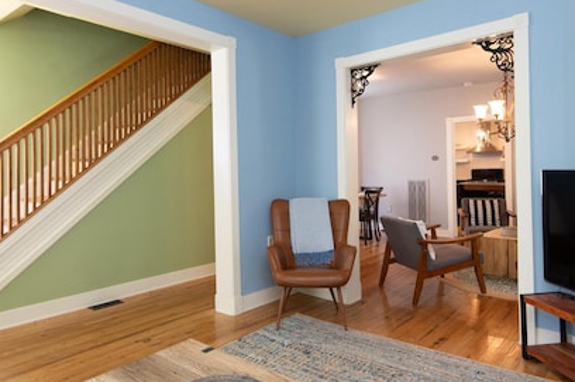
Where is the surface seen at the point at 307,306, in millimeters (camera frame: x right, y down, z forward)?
(201, 1084, 3715)

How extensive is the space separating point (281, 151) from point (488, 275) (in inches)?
112

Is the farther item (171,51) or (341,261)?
(171,51)

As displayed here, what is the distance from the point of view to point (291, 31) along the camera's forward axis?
3852mm

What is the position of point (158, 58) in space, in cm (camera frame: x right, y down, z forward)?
(-152, -158, 451)

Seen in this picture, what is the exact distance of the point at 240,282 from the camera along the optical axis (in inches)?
141

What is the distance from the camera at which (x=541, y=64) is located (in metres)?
2.55

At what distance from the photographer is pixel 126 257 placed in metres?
4.16

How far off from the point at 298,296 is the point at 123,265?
1.85 meters

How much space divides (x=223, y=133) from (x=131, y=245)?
1685mm

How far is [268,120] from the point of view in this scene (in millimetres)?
3808

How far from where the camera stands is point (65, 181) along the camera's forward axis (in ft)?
12.4

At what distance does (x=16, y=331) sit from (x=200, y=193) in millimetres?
2208

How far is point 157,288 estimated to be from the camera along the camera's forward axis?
172 inches

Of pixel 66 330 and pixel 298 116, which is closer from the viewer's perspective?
pixel 66 330

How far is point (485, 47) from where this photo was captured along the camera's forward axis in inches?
117

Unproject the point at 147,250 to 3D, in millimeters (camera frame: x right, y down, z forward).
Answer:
(-1525, 633, 4317)

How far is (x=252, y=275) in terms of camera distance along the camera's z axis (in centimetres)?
372

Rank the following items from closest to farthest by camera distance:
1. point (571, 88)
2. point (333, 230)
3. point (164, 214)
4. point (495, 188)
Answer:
point (571, 88) < point (333, 230) < point (164, 214) < point (495, 188)

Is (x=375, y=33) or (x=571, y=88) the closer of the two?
(x=571, y=88)

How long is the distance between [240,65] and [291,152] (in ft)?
3.45

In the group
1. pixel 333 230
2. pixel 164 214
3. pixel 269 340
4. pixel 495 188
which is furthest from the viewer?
pixel 495 188

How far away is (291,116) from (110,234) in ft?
7.28
